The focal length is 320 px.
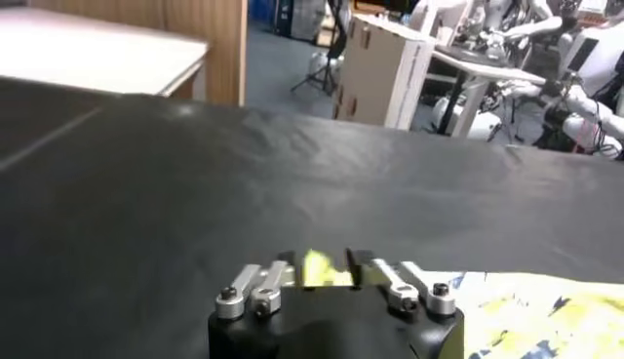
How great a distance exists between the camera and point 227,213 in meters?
0.310

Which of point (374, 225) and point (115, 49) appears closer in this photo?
point (374, 225)

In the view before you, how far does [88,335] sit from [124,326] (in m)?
0.019

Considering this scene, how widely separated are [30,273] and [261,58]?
174.25 inches

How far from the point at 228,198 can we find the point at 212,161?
2.94 inches

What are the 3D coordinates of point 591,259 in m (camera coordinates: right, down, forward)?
(0.301, 0.085, 0.342)

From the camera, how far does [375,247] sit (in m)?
0.303

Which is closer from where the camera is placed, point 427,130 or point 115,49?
point 115,49

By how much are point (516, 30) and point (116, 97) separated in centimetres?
272.1

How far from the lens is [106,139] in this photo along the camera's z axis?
38.8cm

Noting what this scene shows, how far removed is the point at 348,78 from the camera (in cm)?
163.1

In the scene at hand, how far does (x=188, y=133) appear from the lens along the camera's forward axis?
434 mm

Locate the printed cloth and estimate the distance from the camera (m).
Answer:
[546,318], 0.237 m

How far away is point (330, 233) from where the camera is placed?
309mm

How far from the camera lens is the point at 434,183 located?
0.424 m

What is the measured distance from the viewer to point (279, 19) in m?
6.146

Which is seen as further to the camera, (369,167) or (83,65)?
(83,65)

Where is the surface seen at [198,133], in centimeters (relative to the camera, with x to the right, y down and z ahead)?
(-15.5, -6.4, 43.6)
